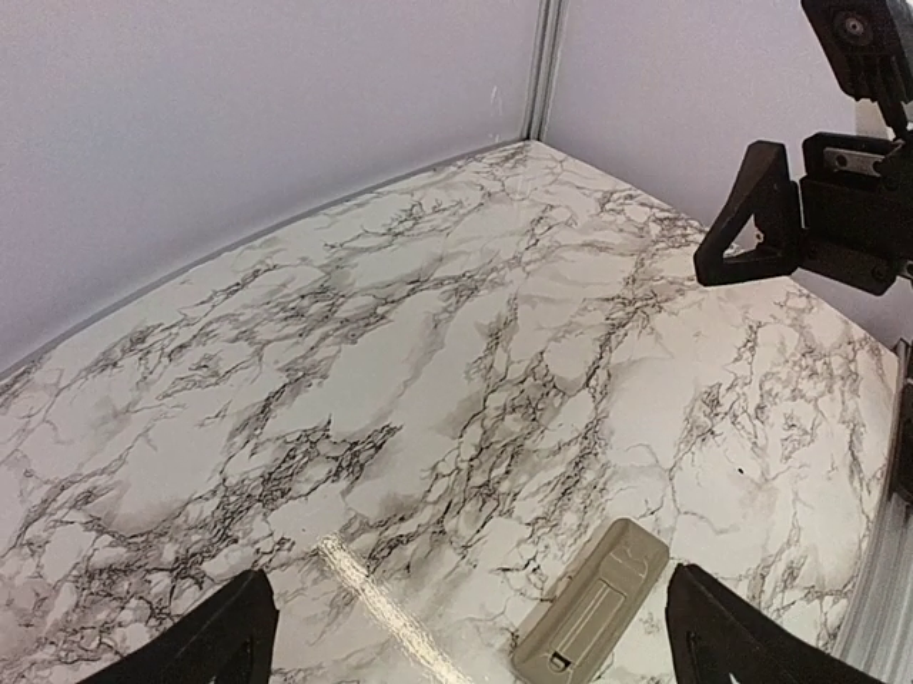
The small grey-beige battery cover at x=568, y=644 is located 7.8 inches from the end effector's fingertips.
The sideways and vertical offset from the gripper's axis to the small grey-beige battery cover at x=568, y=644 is 2.3 inches to the right and 6.6 inches down.
